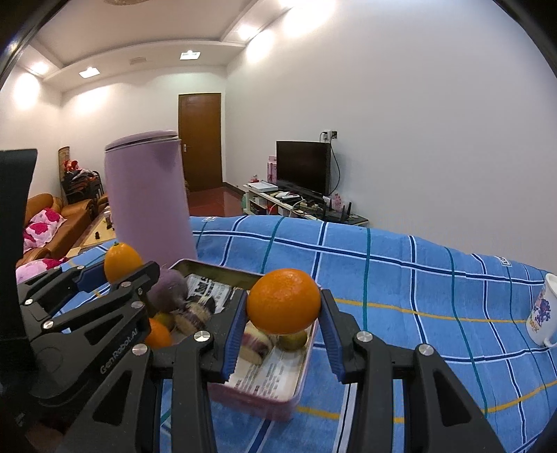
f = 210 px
Q: I'm checking: the point at (280, 107) further than 1 metre from the camera? (Y/N)
A: Y
Q: Judging by depth only, is the point at (273, 395) nearer to the viewer than the point at (139, 280)? (Y/N)
A: N
Q: Measure the point at (273, 395) to the point at (180, 120), straight line. Report lengths in metres.
A: about 4.51 metres
Q: Need depth of the point at (180, 120) from the camera. Report lengths in metres.
A: about 3.38 metres
Q: Where along the depth axis is the point at (230, 255), counting from the camera (metres)?
A: about 0.36 metres
